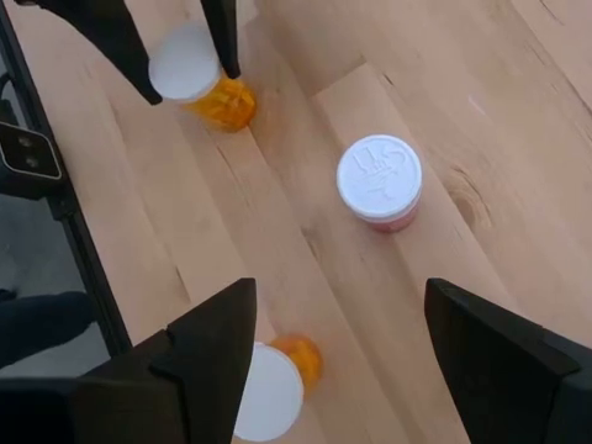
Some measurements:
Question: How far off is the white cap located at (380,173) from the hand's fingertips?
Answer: 86 mm

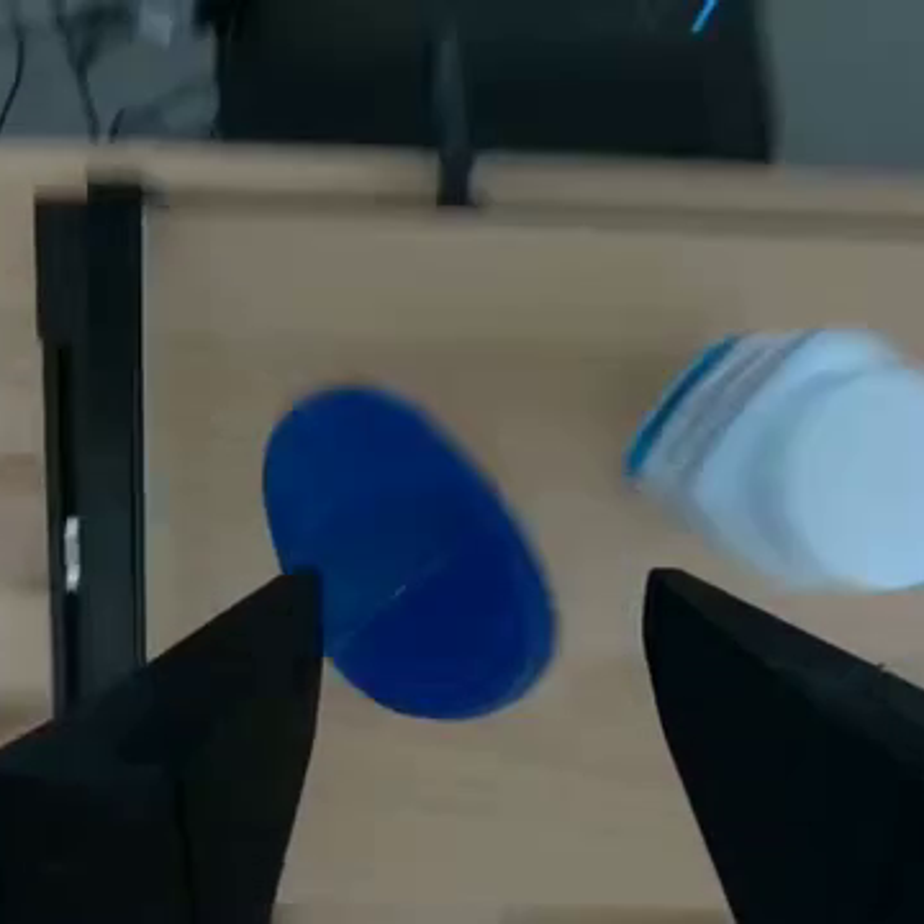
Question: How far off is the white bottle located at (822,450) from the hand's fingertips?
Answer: 71 mm

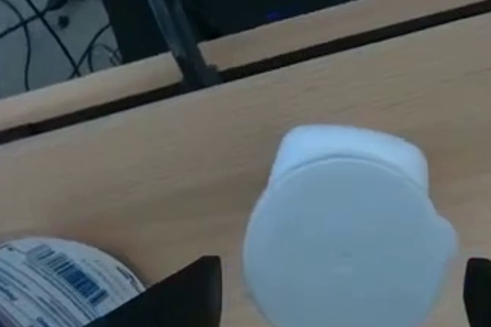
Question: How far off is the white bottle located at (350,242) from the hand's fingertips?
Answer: 21 mm

